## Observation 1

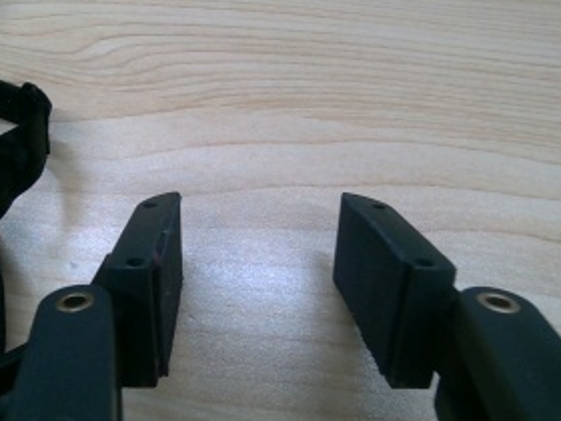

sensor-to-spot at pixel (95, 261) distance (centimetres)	11
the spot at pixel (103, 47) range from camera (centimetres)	15
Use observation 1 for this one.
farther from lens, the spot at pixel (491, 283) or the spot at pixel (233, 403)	spot at pixel (491, 283)
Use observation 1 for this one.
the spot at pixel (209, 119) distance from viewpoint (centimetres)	13
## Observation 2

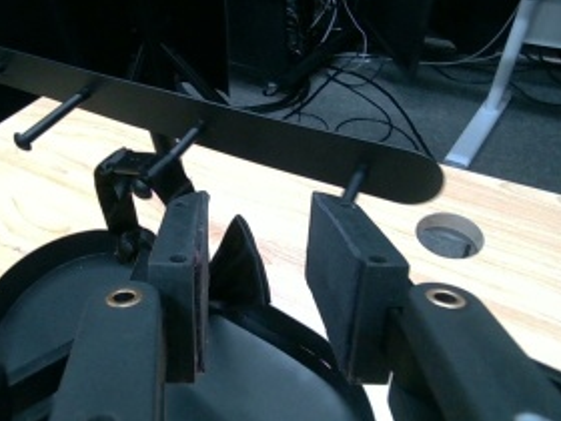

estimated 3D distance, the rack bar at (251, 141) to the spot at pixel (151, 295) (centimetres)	11
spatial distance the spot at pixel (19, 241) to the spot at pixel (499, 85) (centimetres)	148
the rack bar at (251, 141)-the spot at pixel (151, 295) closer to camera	spot at pixel (151, 295)
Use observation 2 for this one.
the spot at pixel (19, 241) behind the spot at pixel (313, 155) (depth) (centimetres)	22
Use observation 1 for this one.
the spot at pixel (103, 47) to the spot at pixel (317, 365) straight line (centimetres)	13
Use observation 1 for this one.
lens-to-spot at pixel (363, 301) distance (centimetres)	9
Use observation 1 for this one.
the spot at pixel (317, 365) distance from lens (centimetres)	10
